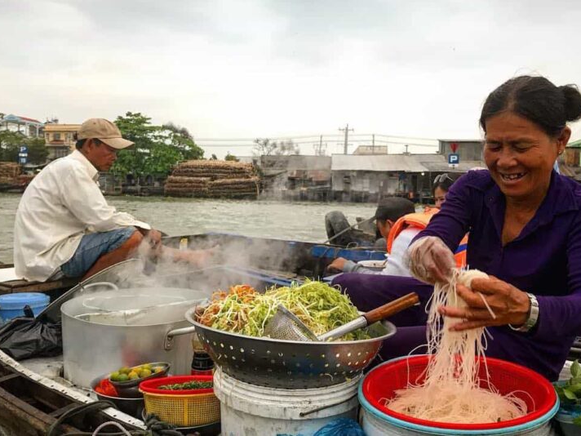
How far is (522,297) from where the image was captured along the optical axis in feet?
6.02

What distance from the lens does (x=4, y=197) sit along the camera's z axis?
40.2 meters

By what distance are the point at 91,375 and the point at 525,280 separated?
2837 mm

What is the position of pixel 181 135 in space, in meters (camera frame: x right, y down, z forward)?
(-12.03, -9.06, 53.53)

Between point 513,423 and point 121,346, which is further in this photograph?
point 121,346

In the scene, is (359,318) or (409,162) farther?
(409,162)

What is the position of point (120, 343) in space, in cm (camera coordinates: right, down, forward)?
(-116, 85, 329)

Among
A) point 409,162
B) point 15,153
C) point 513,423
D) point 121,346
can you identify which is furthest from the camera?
point 15,153

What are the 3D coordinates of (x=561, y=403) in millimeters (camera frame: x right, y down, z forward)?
(1219, 837, 2229)

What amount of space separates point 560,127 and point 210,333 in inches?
73.0

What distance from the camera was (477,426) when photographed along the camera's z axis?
1790 millimetres

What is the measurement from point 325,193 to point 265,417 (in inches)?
1588

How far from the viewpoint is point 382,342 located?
8.19ft

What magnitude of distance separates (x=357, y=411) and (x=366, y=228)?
10.1 meters

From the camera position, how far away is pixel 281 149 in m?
69.9

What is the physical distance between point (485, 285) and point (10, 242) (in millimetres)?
20799

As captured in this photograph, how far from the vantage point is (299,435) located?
2187 millimetres

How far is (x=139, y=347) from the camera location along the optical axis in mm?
3338

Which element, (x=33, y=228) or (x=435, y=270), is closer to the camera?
(x=435, y=270)

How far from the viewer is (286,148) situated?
70.9m

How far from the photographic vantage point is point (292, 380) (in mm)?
2157

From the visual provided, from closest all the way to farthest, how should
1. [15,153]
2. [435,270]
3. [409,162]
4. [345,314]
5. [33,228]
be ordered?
1. [435,270]
2. [345,314]
3. [33,228]
4. [409,162]
5. [15,153]

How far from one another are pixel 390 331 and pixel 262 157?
46.8 metres
